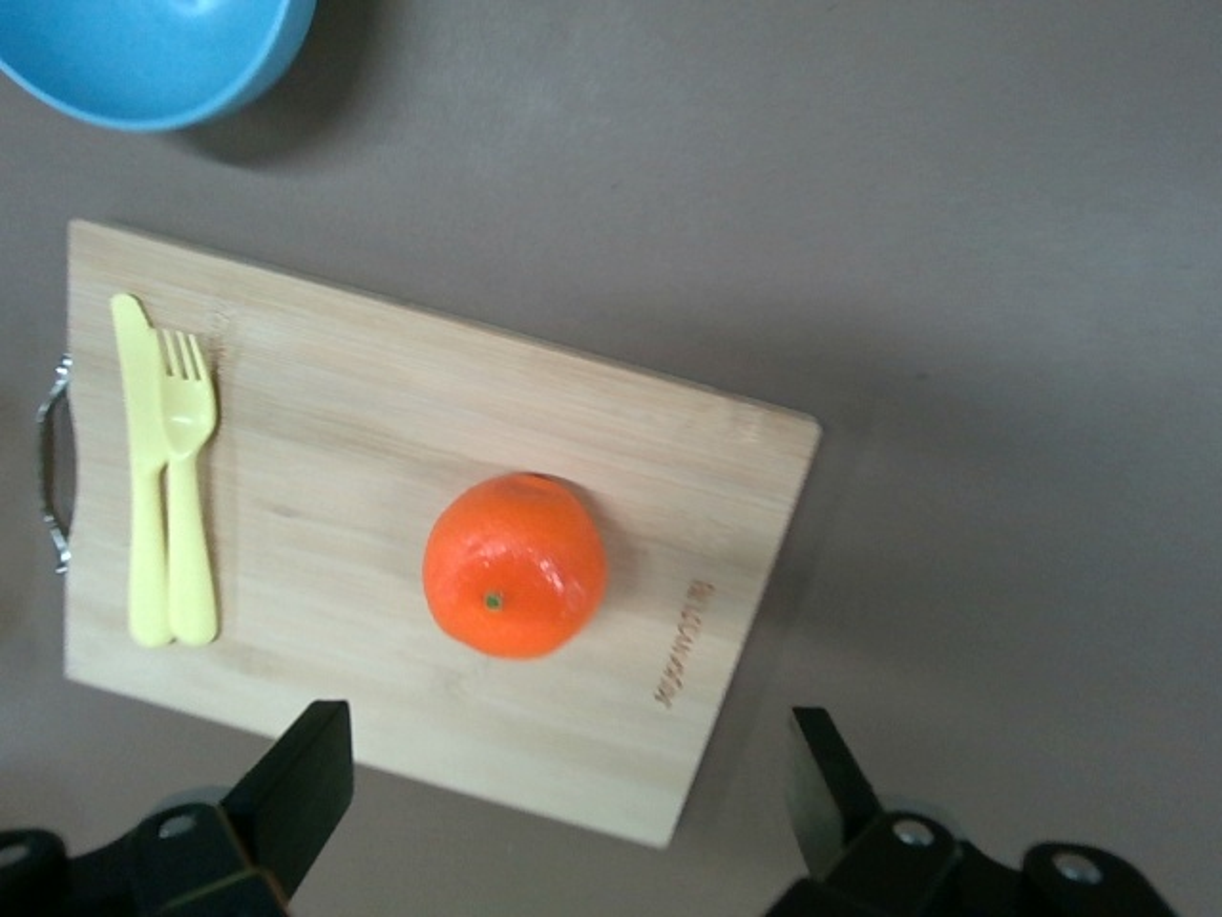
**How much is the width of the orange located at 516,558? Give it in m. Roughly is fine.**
Around 0.07m, I'd say.

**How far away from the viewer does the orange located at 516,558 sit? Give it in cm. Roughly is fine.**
It's about 28cm away.

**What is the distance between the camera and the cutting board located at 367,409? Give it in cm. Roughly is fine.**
It's about 33cm away.

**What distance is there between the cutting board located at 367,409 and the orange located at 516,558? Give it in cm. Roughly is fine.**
Estimated: 10cm.

